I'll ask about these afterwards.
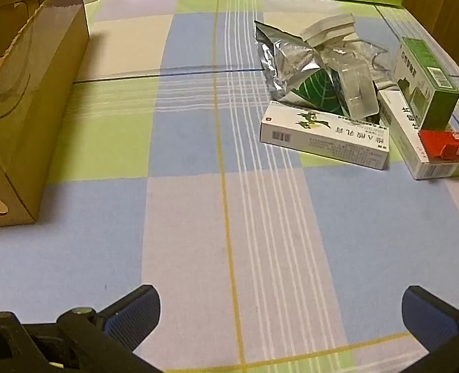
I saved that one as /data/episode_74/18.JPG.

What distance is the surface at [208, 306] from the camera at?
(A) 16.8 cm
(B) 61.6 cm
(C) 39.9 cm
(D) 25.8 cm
(D)
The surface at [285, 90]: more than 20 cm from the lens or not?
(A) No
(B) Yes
(B)
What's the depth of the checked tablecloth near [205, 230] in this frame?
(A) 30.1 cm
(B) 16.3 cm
(A)
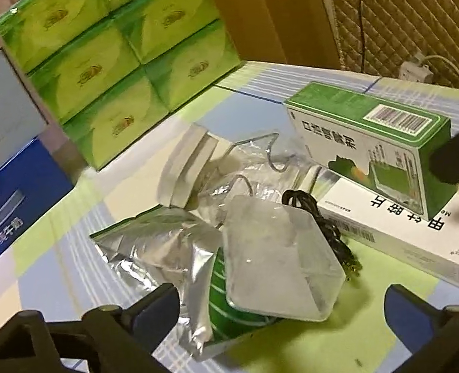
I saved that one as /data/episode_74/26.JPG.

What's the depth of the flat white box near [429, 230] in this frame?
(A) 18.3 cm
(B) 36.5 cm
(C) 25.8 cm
(A)
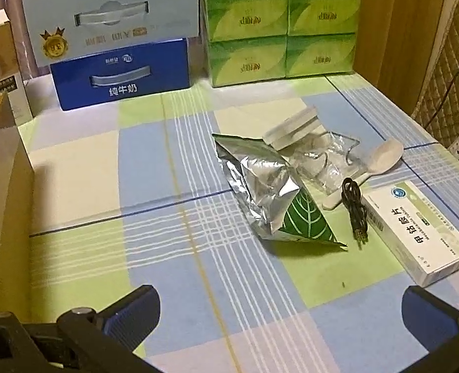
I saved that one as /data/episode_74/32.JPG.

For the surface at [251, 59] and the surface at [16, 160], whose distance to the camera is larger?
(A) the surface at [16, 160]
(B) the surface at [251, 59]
(B)
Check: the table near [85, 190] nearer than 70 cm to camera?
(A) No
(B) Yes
(B)
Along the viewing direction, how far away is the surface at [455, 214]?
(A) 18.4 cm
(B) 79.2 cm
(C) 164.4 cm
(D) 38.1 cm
(D)
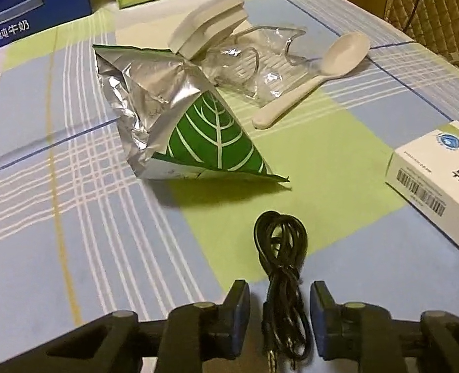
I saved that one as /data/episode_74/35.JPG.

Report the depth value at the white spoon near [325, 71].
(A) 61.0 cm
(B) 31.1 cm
(B)
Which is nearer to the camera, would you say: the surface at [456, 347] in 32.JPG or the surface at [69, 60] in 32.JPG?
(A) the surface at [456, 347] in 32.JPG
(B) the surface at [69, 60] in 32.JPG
(A)
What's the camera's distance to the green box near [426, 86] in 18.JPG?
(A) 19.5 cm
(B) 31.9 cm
(B)
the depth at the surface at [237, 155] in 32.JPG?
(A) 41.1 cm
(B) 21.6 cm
(A)
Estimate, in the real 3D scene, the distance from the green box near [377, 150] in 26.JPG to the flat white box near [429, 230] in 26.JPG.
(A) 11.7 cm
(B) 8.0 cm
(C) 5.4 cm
(C)
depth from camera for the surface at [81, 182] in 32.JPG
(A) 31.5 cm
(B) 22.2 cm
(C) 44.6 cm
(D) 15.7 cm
(C)
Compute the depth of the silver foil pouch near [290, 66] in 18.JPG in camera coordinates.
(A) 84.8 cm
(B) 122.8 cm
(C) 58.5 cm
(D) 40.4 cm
(D)
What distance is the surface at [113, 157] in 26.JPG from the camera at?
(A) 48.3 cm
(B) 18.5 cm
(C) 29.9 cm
(A)
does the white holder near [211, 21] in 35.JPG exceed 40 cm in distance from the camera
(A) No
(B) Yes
(A)
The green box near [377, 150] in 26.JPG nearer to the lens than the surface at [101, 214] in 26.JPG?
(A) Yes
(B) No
(A)
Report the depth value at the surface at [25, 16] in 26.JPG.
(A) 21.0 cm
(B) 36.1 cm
(B)
